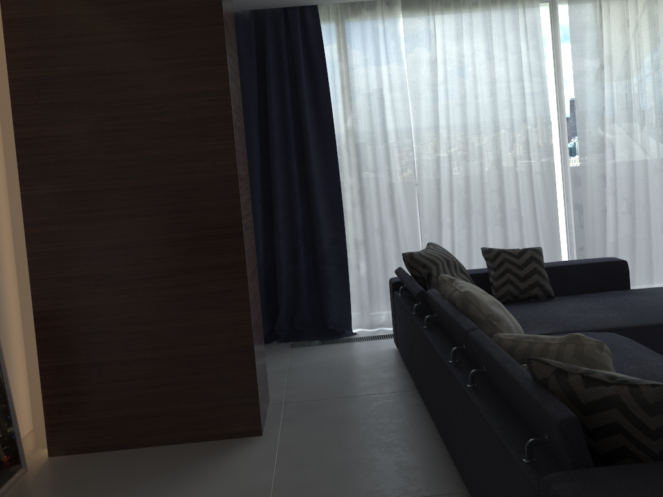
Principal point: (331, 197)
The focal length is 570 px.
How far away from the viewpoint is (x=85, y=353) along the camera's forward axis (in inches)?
109

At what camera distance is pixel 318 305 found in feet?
14.8

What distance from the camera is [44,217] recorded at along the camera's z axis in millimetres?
2744

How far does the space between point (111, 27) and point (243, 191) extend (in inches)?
39.6

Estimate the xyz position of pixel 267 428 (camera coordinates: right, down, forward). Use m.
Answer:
(-0.33, 1.17, 2.90)

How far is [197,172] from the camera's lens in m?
2.76

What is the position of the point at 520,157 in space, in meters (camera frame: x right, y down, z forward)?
(1.50, -0.32, 4.56)

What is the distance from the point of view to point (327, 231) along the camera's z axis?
4426 millimetres

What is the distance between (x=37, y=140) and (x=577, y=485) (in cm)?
260

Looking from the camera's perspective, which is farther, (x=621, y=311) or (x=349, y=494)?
(x=621, y=311)

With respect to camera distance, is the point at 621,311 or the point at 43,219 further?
the point at 621,311

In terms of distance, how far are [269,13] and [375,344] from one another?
260cm

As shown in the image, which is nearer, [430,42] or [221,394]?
[221,394]

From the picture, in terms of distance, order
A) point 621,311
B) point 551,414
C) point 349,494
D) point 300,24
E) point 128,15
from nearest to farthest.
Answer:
point 551,414 < point 349,494 < point 128,15 < point 621,311 < point 300,24

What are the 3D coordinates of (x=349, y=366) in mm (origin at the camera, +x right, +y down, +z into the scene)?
(116, 1102, 3726)

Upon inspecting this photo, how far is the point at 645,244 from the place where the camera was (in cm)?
453

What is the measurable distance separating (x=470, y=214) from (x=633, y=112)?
5.01 feet

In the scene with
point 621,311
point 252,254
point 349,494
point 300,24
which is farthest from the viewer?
point 300,24

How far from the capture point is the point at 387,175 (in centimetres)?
448

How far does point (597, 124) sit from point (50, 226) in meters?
3.90

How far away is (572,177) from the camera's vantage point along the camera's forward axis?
4.72m

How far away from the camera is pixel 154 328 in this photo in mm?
2778

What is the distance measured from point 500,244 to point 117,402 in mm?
3024
